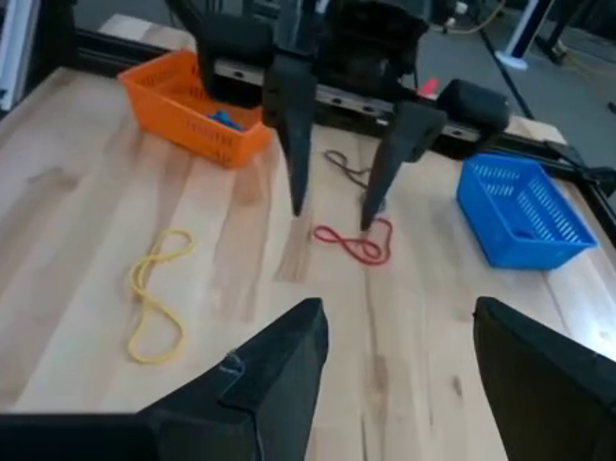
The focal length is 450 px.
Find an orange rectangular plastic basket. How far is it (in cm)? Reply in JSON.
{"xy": [172, 108], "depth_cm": 45.3}
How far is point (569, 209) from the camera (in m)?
0.517
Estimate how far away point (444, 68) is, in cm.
314.8
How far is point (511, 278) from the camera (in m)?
0.491
